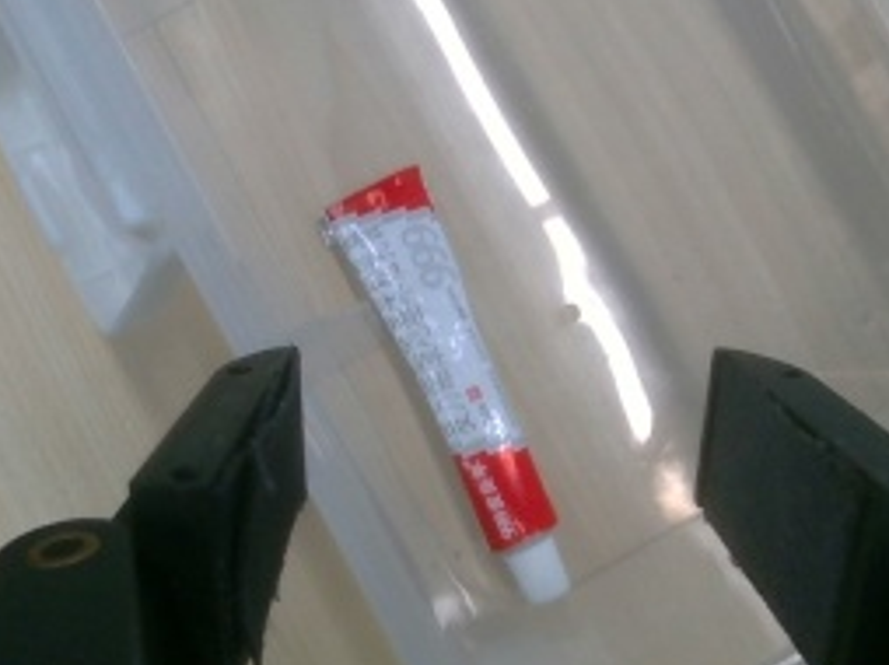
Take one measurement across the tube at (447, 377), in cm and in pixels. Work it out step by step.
Actual size: about 12.8 cm
Edges: (366, 185), (541, 601)
Size in pixels = sqrt((541 - 366)^2 + (601 - 185)^2) = 451 px
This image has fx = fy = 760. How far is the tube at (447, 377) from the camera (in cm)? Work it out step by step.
Distance from the camera = focal length * actual size / size in pixels = 760 * 12.8 / 451 = 21.6 cm
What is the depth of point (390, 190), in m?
0.217
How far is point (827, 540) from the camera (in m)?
0.075
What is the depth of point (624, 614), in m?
0.227
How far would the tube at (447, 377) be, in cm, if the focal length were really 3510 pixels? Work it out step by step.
Distance from the camera = focal length * actual size / size in pixels = 3510 * 12.8 / 451 = 99.6 cm
